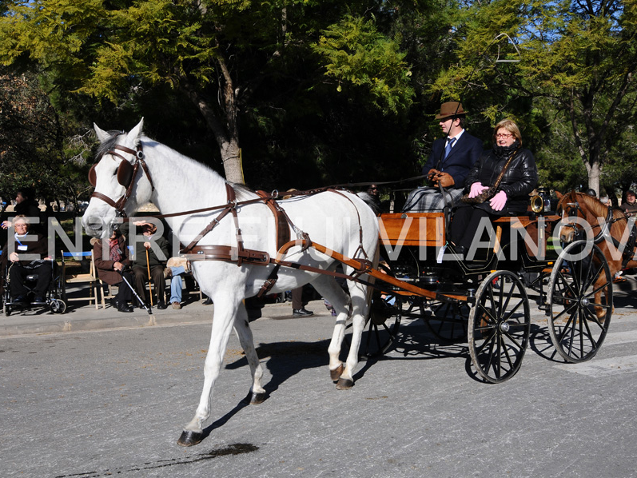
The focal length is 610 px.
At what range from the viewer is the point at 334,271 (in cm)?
620

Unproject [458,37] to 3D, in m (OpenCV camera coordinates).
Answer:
(3.94, -5.67, 17.26)

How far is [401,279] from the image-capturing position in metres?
7.04

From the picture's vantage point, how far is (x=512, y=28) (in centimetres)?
1497

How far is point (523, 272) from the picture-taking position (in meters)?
6.82

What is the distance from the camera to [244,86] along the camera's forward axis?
47.9ft

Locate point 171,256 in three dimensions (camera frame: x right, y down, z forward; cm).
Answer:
(-296, 35, 1231)

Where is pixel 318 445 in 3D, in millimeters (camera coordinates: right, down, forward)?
(0, 1505, 4461)

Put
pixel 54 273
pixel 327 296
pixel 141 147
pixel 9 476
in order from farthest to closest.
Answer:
1. pixel 54 273
2. pixel 327 296
3. pixel 141 147
4. pixel 9 476

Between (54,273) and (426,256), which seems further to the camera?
(54,273)

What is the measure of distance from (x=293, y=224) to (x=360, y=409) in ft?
5.64

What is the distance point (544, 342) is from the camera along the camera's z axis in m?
7.99

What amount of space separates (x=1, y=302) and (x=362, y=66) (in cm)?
820

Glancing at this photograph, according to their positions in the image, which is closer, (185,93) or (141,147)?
(141,147)

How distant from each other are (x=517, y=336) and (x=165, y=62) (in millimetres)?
8484

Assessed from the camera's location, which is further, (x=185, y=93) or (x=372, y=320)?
(x=185, y=93)

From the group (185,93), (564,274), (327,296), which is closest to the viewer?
(327,296)

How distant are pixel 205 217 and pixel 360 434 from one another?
2.10m

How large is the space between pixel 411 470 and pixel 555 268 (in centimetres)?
327

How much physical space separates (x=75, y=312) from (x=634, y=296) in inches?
448

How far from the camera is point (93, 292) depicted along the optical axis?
1325 cm

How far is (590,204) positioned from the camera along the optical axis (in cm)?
909

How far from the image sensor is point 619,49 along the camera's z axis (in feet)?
53.2
